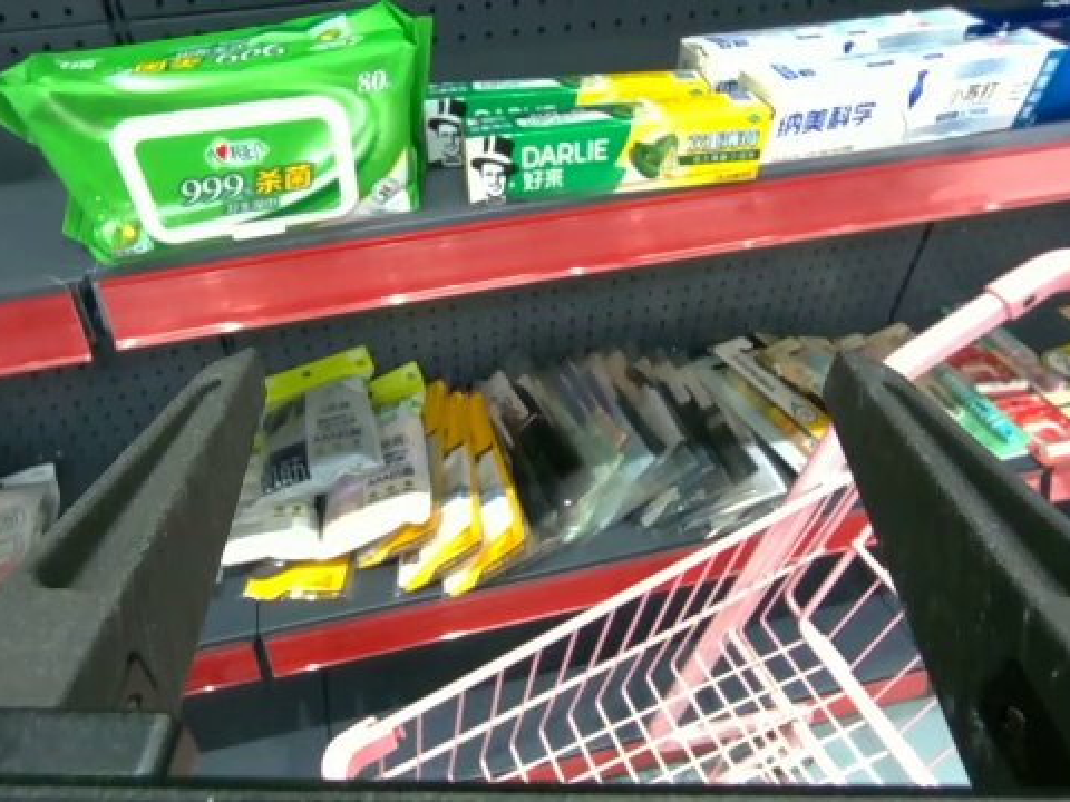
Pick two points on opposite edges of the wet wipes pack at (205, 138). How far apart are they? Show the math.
Physical span ≈ 18.6 cm
Edge pixels: (51, 162), (421, 106)
Span in the image = √((421 − 51)² + (162 − 106)²) = 374 px
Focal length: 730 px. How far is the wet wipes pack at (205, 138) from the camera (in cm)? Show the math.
Depth = focal length × physical span / span in the image = 730 × 18.6 / 374 = 36.3 cm
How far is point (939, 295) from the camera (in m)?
0.996
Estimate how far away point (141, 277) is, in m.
0.394
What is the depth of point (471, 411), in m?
0.813
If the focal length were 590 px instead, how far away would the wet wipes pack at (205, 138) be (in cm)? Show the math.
Depth = focal length × physical span / span in the image = 590 × 18.6 / 374 = 29.3 cm
